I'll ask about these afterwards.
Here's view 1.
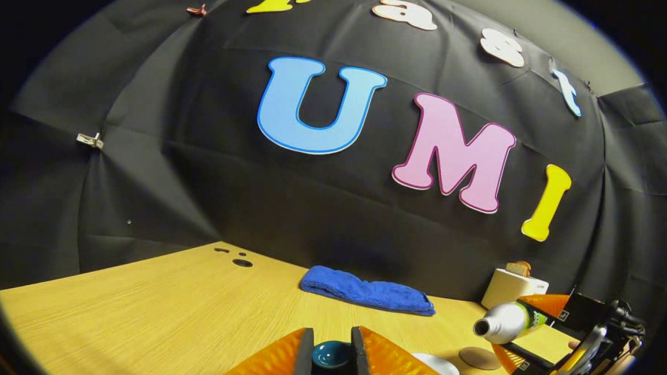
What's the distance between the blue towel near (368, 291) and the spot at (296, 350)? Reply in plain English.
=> Somewhere around 0.53 meters.
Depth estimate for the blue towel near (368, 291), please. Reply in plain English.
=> About 0.56 meters.
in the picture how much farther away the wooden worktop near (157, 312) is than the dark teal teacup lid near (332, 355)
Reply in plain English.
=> 0.12 meters more distance.
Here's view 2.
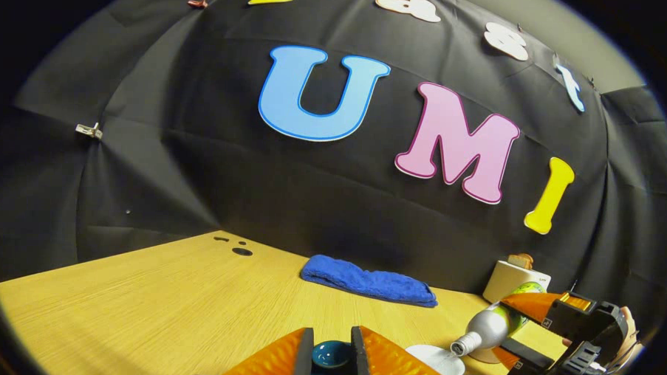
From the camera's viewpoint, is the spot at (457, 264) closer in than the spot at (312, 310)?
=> No.
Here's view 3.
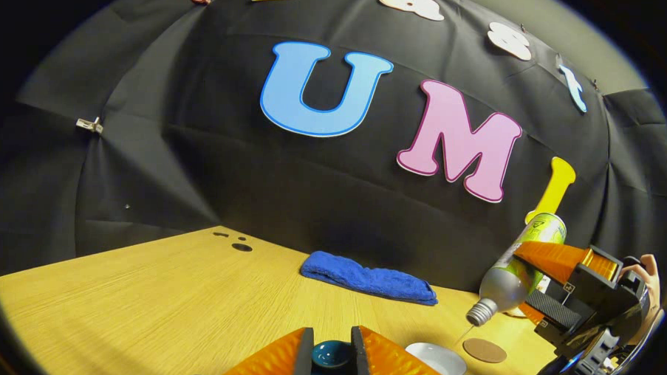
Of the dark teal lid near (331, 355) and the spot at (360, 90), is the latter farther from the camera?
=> Yes.
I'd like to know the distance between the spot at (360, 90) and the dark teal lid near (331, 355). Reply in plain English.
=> 0.68 meters
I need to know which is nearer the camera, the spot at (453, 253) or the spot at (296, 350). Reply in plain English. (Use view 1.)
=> It looks like the spot at (296, 350) is nearer.
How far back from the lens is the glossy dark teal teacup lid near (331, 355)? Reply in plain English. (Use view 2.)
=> Approximately 0.09 meters.
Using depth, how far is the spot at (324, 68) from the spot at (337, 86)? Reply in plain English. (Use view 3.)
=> I get 0.08 meters.
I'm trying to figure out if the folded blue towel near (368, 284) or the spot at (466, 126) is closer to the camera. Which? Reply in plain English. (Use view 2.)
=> The folded blue towel near (368, 284) is the nearer one.
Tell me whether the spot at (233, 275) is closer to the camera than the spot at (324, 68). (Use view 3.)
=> Yes.
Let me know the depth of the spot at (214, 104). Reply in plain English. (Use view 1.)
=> Maybe 0.63 meters.
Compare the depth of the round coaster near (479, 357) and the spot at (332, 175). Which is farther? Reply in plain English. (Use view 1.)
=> The more distant is the spot at (332, 175).
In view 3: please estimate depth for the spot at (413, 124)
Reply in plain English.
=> Estimated at 0.64 meters.
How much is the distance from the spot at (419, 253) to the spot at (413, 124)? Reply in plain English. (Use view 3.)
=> Around 0.44 meters, point to point.
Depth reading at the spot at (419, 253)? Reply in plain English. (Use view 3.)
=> 0.68 meters, roughly.
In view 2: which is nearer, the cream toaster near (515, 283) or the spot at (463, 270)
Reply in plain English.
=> The cream toaster near (515, 283) is closest.
